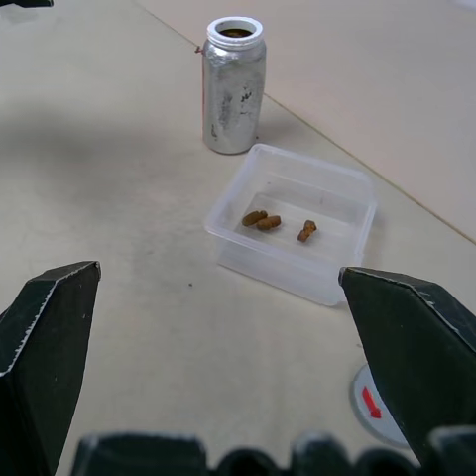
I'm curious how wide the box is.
about 11.4 cm

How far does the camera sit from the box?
about 32.0 cm

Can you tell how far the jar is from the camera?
about 32.7 cm

